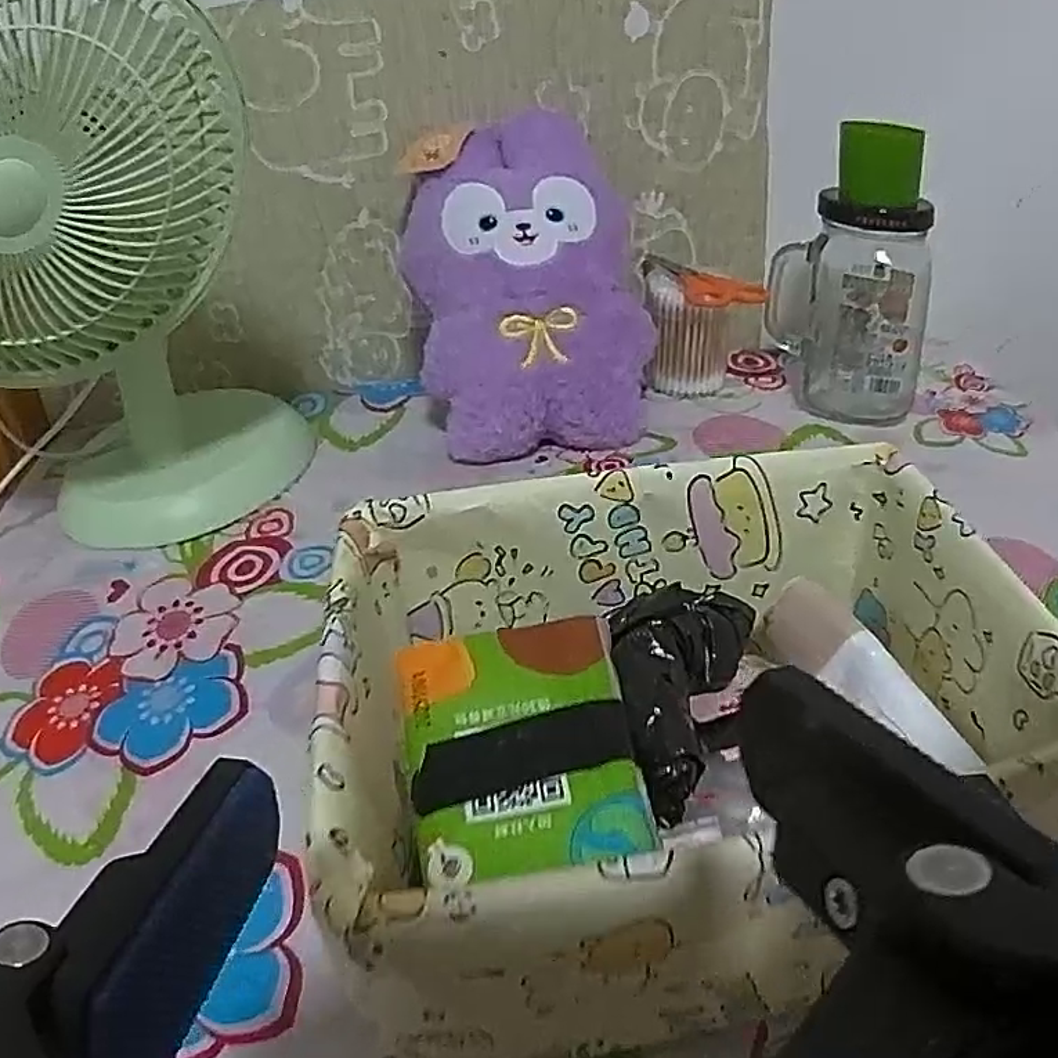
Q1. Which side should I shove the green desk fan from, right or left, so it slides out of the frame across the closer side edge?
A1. Right

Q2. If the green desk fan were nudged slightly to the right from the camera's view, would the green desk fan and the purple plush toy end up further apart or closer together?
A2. Closer together

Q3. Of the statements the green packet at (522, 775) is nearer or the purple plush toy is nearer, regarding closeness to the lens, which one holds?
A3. The green packet is nearer

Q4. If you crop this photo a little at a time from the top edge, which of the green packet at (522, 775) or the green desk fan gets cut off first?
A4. The green desk fan

